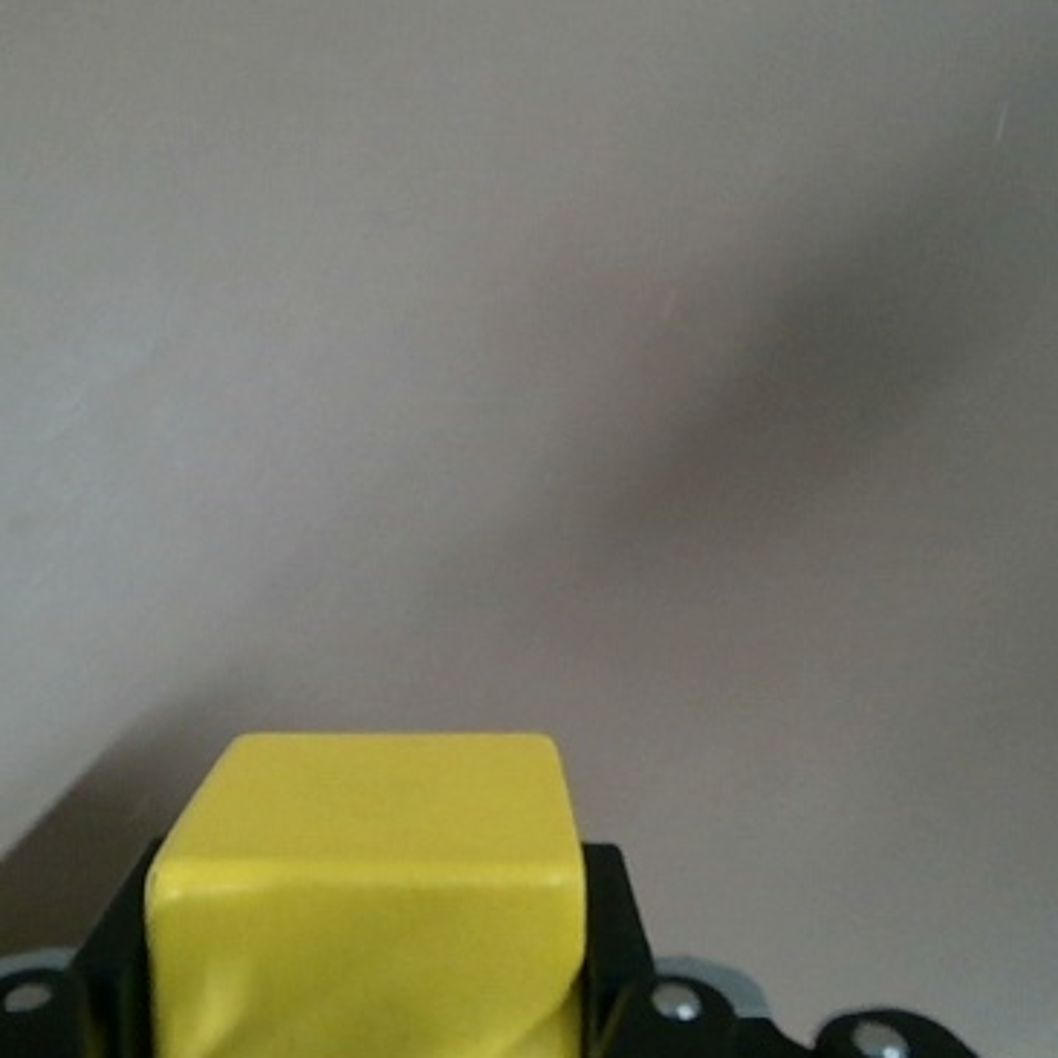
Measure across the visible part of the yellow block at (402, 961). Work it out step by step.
True span ≈ 4.8 cm
Opposite edges: (154, 961), (582, 961)
Span in the image = 582 − 154 = 428 px
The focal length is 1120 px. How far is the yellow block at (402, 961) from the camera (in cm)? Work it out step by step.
Distance from the camera = focal length × true span ÷ span in the image = 1120 × 4.8 ÷ 428 = 12.6 cm
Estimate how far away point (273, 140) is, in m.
0.39
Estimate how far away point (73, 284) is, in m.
0.40
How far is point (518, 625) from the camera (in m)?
0.42
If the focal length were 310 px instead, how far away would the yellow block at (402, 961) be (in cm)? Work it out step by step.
Distance from the camera = focal length × true span ÷ span in the image = 310 × 4.8 ÷ 428 = 3.5 cm
